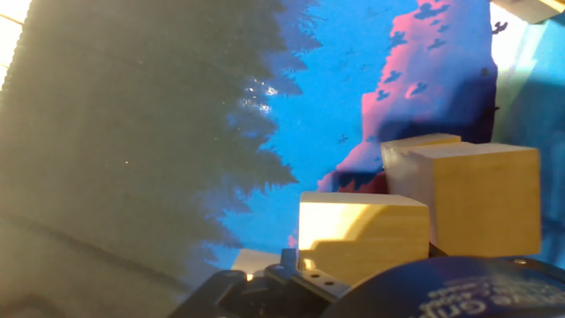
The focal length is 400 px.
If you measured from the camera, how much farther would the point at (x=289, y=102) be than the point at (x=521, y=192)?
=> 171 millimeters
depth from camera for the point at (x=543, y=140)
=> 390 millimeters
How far does the camera sit from the point at (x=395, y=121)?
=> 393 millimeters
Depth to the point at (x=533, y=222), please.
=> 226 millimeters
How far does the camera sit from the point at (x=459, y=173)?
=> 225 millimeters
How far into the scene is the point at (x=120, y=235), counting from the camera?
=> 421 millimeters
